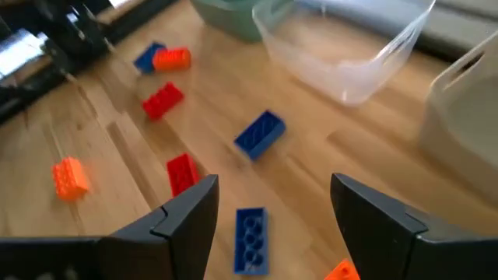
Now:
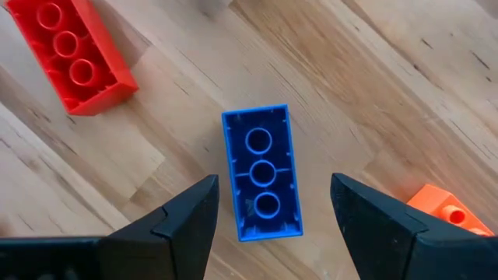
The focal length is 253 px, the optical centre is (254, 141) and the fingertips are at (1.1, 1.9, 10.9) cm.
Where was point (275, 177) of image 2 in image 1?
[255, 242]
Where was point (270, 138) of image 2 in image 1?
[254, 220]
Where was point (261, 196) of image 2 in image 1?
[247, 251]
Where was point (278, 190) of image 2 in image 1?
[256, 249]
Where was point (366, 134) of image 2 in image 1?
[310, 228]
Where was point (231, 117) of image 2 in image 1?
[239, 211]
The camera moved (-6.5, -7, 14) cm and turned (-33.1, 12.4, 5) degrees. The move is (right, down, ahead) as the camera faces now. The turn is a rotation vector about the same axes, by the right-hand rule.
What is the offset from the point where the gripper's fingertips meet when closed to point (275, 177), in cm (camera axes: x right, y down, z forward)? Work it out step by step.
Match in image 1: (255, 242)
Lens distortion: small
With the camera's turn undone = (255, 242) rotated by (33.1, -12.4, -5) degrees = (202, 92)
Disparity in y = 92 - 177 = -85 px
Pixels from centre = 92 - 141 = -49 px
Depth = (focal length * move down - pixels from centre * move ahead) / disparity = (253 * (-7) - (-49) * 14) / (-85) = (-1771 - (-686)) / (-85) = -1085 / (-85) = 12.8 cm
Right of the camera = (x - centre x) * depth / focal length = (275 - 254) * 12.8 / 253 = 1.1 cm
Down from the camera = (y - centre y) * depth / focal length = (177 - 141) * 12.8 / 253 = 1.8 cm
From the fingertips = (right, down, depth) - fingertips = (1.1, 1.8, 12.8) - (1.1, 1.9, 10.9) = (0.0, -0.1, 1.9) cm
Between the fingers? no
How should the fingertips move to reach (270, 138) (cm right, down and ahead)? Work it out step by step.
Match in image 1: (254, 220)
Lens distortion: small
With the camera's turn undone = (254, 220) rotated by (33.1, -12.4, -5) degrees = (198, 72)
Disparity in x = 198 - 270 = -72 px
Pixels from centre = 198 - 254 = -56 px
Depth = (focal length * move right - pixels from centre * move ahead) / disparity = (253 * (-6.5) - (-56) * 14) / (-72) = (-1644.5 - (-784)) / (-72) = -860.5 / (-72) = 12.0 cm
Right of the camera = (x - centre x) * depth / focal length = (270 - 254) * 12.0 / 253 = 0.8 cm
Down from the camera = (y - centre y) * depth / focal length = (138 - 141) * 12.0 / 253 = -0.1 cm
From the fingertips = (right, down, depth) - fingertips = (0.8, -0.1, 12.0) - (1.1, 1.9, 10.9) = (-0.3, -2.0, 1.1) cm
Between the fingers? no
